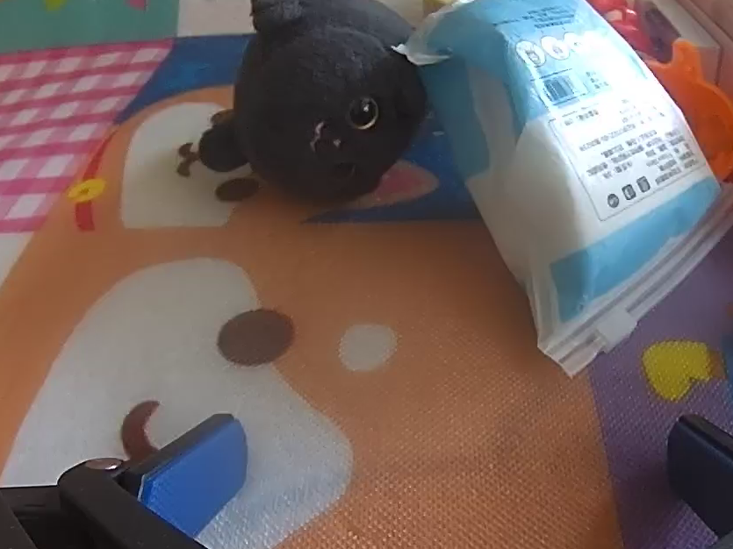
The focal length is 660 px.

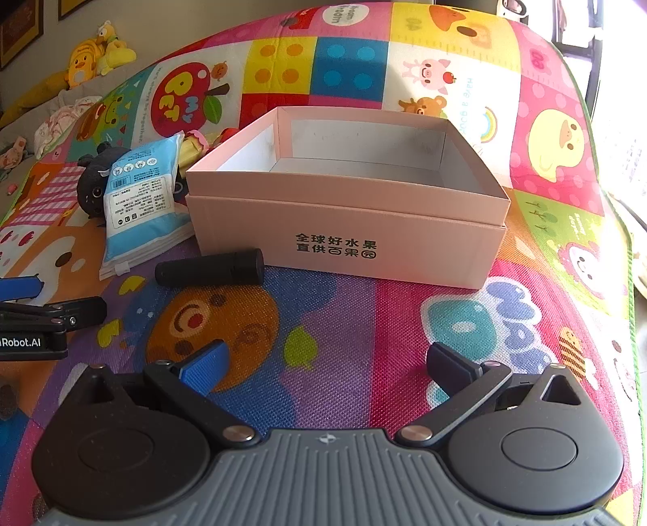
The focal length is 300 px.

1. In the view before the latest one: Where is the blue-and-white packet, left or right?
right
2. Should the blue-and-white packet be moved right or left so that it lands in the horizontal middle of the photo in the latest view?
right
